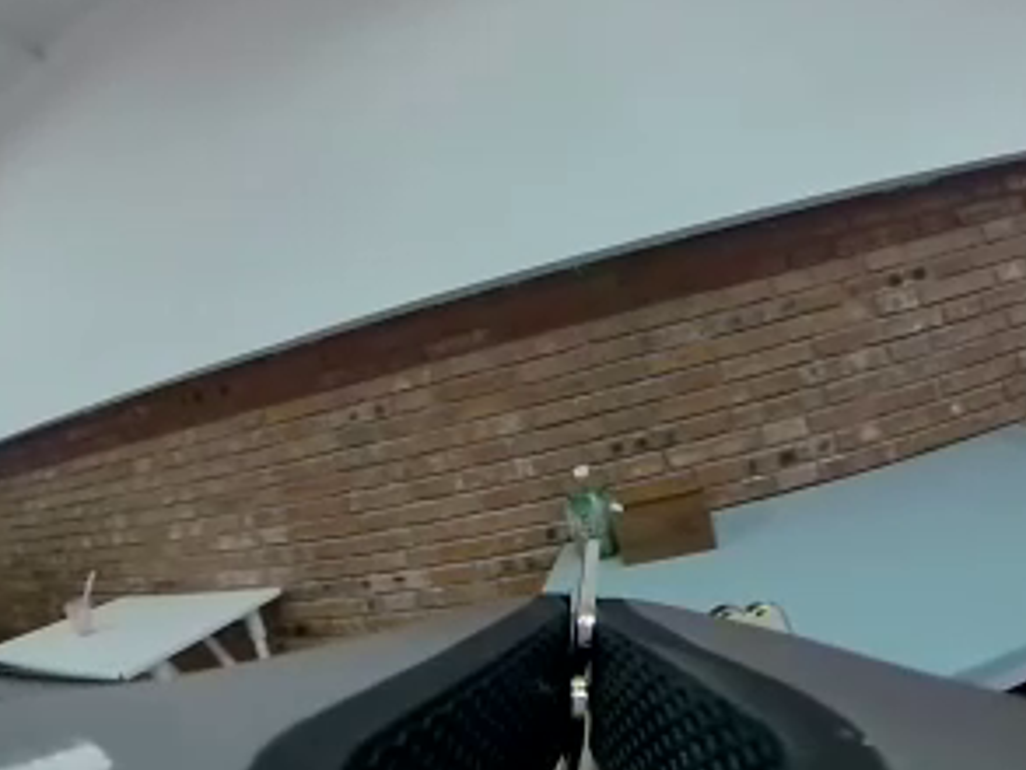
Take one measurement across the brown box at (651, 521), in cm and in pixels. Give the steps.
True size: about 18.5 cm
Edges: (616, 529), (709, 510)
Apparent size = sqrt((709 - 616)^2 + (529 - 510)^2) = 95 px
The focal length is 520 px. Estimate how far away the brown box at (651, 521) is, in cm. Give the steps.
Distance = focal length * true size / apparent size = 520 * 18.5 / 95 = 101.3 cm
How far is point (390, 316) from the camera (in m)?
1.263
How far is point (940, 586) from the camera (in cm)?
58.8
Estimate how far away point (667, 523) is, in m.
0.992
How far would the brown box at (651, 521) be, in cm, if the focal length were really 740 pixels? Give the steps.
Distance = focal length * true size / apparent size = 740 * 18.5 / 95 = 144.1 cm
